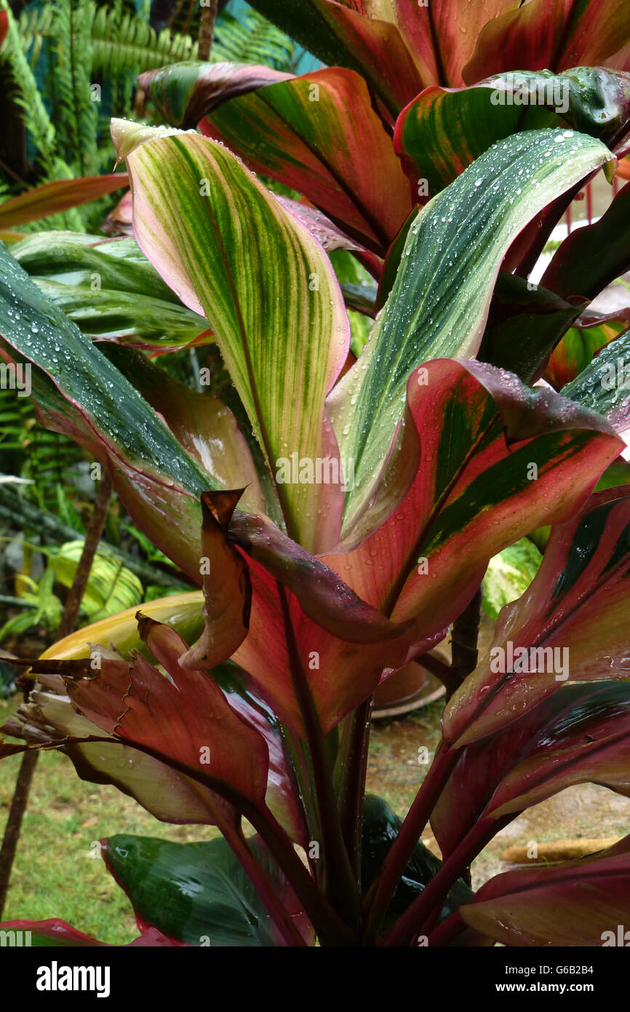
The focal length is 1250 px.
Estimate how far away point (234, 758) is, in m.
0.824
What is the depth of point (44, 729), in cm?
81.8
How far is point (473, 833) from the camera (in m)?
0.879
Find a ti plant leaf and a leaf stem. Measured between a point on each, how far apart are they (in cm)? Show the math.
Ti plant leaf: at (250, 301), depth: about 80.5 cm
Leaf stem: at (321, 786), depth: about 84.2 cm
Difference in the image plane: about 32.5 cm
Depth difference = 84.2 - 80.5 = 3.7 cm
Distance = sqrt(difference in the image plane^2 + depth difference^2) = sqrt(32.5^2 + 3.7^2) = 32.7 cm
